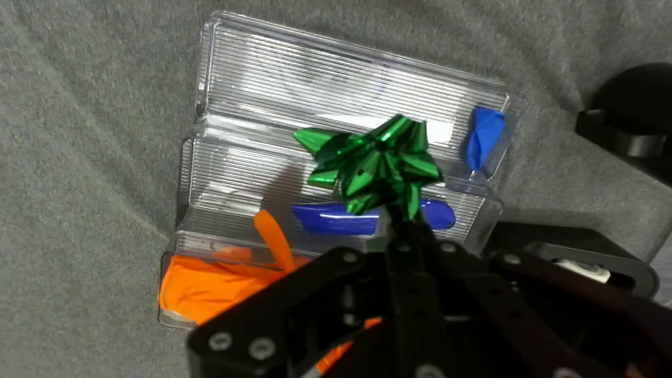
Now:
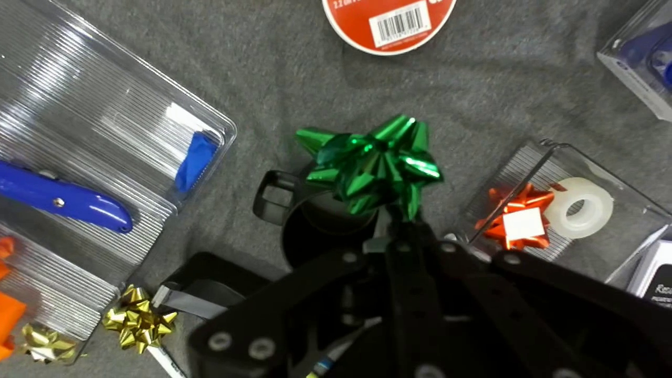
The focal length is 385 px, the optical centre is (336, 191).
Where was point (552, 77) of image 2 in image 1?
out of view
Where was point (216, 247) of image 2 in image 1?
[504, 212]
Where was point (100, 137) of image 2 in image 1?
hidden
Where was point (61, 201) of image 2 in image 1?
hidden
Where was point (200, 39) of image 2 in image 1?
[468, 12]
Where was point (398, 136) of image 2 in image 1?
moved
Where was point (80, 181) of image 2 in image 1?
hidden
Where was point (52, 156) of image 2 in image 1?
hidden
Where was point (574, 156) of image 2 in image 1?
out of view
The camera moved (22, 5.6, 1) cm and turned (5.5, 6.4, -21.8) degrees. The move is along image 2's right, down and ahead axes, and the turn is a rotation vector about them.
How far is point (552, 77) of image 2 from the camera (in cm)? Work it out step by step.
Match in image 1: out of view, so can't triangulate
Estimated depth ≈ 32.1 cm
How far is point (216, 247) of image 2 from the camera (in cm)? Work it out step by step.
Match in image 1: (504, 212)
Lens distortion: small
Corrected for the turn = (504, 212) rotated by (-5.5, -6.4, 21.8) degrees = (432, 299)
Parallax in x = 432 - 216 = 216 px
Pixels from centre = 432 - 336 = 96 px
Depth = (focal length · move right - pixels from centre · move ahead) / parallax = (385 · 22 - 96 · 1) / 216 = (8470 - 96) / 216 = 8374 / 216 = 38.8 cm
